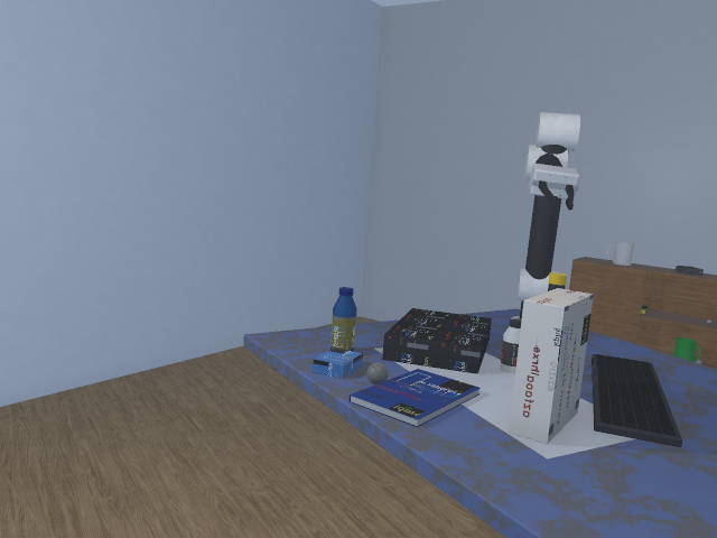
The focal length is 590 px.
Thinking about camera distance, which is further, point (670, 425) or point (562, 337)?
point (670, 425)

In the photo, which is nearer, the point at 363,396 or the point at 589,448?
the point at 589,448

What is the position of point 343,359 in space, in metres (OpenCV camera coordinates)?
(-0.028, 0.173, 1.130)

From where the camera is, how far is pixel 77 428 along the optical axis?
264.7cm

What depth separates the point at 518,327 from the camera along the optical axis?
1179 millimetres

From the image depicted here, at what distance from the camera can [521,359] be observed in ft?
2.872

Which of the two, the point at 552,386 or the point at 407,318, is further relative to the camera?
the point at 407,318

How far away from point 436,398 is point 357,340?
0.399 metres

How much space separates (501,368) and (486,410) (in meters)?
0.237

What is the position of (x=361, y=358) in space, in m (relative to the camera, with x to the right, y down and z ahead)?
(0.006, 0.177, 1.171)

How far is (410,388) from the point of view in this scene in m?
1.031

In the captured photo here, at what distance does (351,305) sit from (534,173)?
49.4 centimetres

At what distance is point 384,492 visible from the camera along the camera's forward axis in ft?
7.333

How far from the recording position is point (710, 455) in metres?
0.854

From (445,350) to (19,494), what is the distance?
1.748m

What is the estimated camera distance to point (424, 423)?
3.004 feet

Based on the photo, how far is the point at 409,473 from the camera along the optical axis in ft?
7.834
